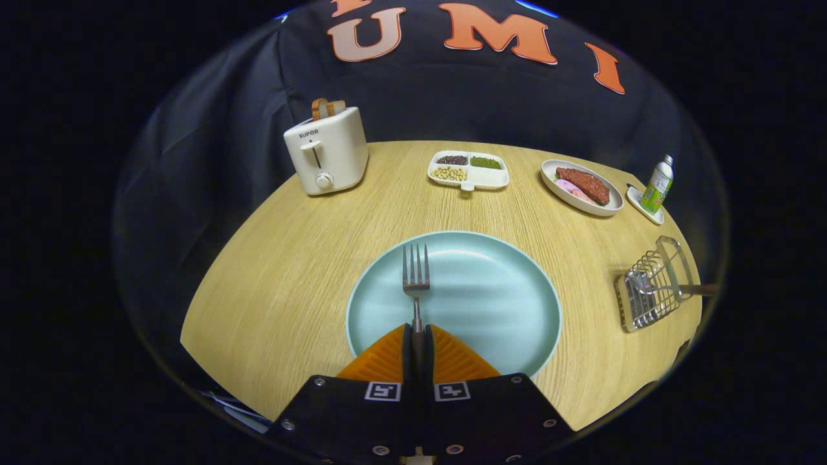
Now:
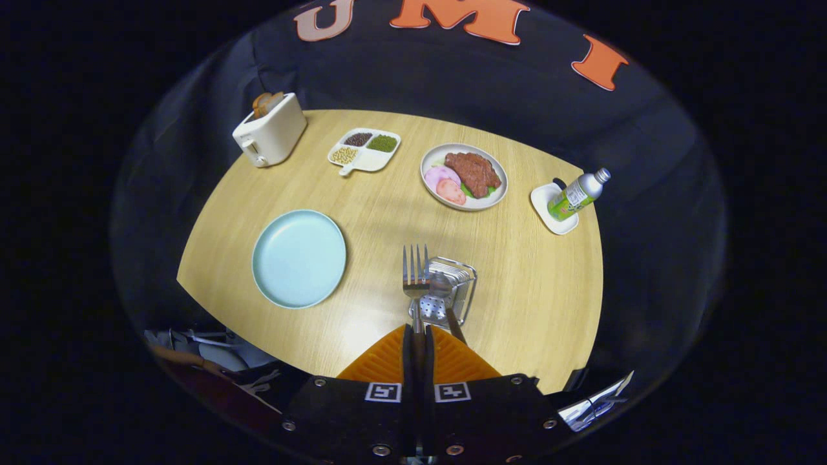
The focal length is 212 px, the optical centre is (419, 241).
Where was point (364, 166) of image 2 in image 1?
[486, 183]
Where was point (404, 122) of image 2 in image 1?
[484, 147]
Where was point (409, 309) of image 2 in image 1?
[624, 329]
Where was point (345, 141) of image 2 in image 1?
[438, 161]
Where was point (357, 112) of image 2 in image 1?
[422, 142]
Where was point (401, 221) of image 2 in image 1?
[566, 236]
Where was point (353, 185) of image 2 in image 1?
[482, 205]
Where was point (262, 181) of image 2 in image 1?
[324, 213]
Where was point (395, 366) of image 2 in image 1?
on the gripper
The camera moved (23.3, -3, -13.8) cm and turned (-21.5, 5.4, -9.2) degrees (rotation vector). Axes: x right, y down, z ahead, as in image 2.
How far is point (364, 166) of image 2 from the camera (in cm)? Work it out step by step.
Match in image 1: (486, 183)
Lens distortion: too large to triangulate
Depth by eye: about 43.2 cm
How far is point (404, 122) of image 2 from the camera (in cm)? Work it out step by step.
Match in image 1: (484, 147)
Lens distortion: too large to triangulate
Depth by eye: about 52.2 cm
